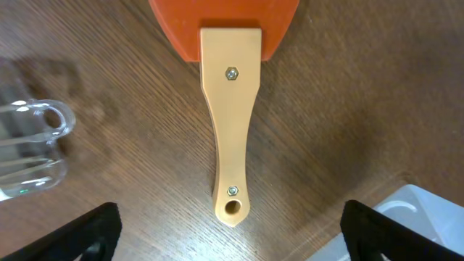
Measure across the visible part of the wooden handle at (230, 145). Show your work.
Actual size ~ 12.8 cm
Edge pixels: (230, 28), (230, 226)
Apparent size = 226 - 28 = 198 px
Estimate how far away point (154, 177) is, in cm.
16.0
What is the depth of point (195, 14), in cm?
12.5
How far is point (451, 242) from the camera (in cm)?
23.9
